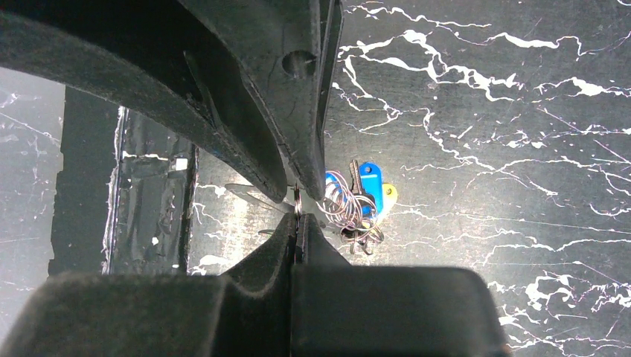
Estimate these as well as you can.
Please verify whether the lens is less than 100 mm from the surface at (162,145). no
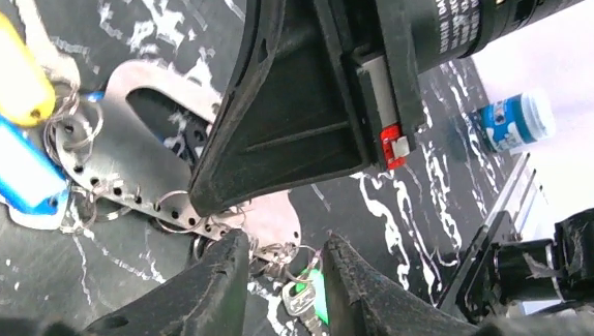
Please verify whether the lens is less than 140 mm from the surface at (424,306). yes
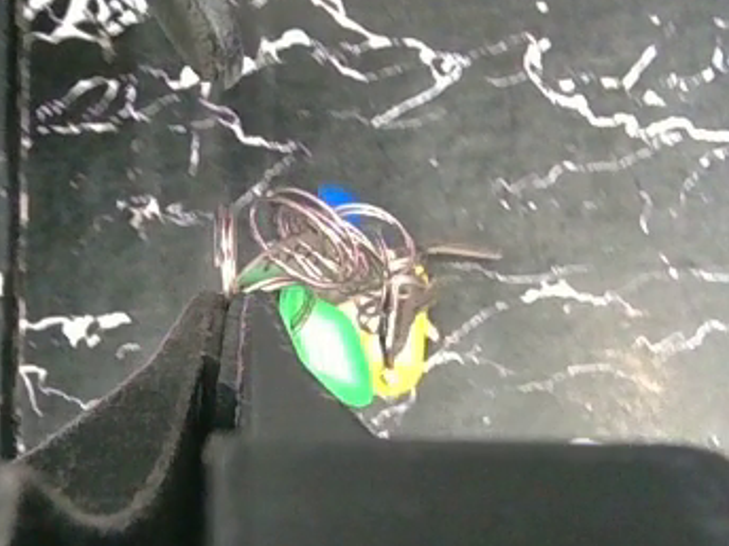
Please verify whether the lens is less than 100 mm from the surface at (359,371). no
